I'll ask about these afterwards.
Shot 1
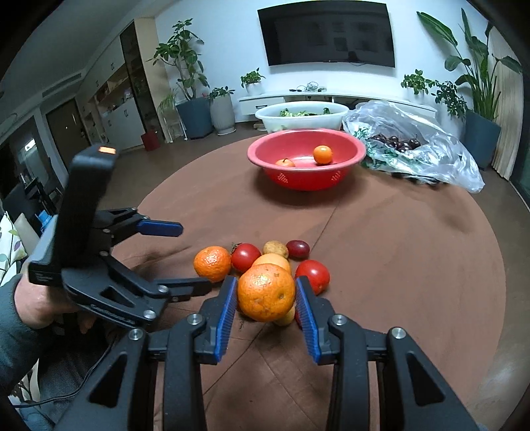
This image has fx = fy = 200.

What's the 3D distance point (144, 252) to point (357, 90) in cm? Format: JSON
{"result_cm": 230.3}
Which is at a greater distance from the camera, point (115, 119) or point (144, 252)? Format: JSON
{"result": "point (115, 119)"}
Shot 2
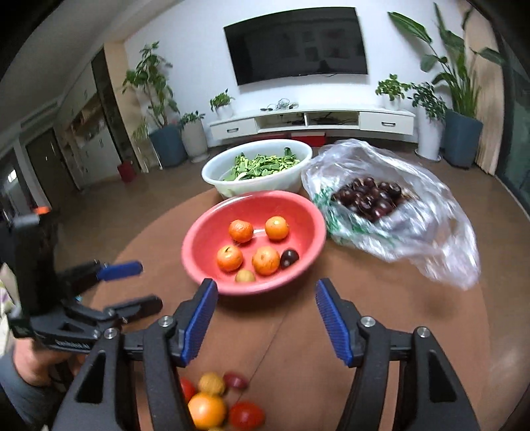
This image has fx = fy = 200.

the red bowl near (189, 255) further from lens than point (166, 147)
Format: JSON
{"result": false}
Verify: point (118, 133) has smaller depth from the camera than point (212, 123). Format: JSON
{"result": false}
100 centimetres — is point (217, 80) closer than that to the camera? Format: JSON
{"result": false}
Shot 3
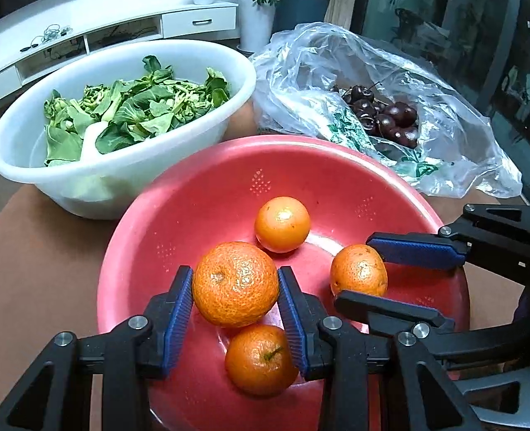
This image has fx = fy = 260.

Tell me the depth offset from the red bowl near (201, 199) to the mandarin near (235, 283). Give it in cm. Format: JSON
{"result_cm": -4.6}
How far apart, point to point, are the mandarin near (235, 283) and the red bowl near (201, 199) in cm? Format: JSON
{"result_cm": 6.4}
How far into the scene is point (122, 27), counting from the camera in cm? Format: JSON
{"result_cm": 119.5}
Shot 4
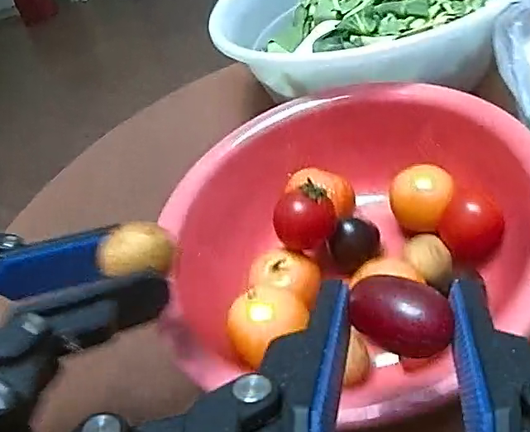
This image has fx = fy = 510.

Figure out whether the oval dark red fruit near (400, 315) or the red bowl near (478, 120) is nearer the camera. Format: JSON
{"result": "oval dark red fruit"}
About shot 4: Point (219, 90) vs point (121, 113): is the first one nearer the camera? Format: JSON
{"result": true}
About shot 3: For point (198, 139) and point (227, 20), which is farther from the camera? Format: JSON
{"result": "point (227, 20)"}
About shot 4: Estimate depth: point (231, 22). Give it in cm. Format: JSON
{"result_cm": 36.9}
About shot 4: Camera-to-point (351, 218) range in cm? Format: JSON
{"result_cm": 25.8}
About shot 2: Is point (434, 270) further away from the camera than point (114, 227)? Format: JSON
{"result": false}
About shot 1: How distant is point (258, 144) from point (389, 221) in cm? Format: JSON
{"result_cm": 25.4}
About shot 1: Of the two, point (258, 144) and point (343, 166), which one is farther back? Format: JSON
{"result": "point (258, 144)"}
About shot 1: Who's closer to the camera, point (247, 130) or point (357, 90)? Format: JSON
{"result": "point (357, 90)"}
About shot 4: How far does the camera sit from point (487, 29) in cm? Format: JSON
{"result_cm": 26.5}
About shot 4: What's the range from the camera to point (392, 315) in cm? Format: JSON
{"result_cm": 11.0}
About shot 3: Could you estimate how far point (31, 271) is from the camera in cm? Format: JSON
{"result_cm": 13.3}
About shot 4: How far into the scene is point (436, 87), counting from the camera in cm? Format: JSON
{"result_cm": 26.1}
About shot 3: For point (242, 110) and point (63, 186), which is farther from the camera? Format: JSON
{"result": "point (242, 110)"}
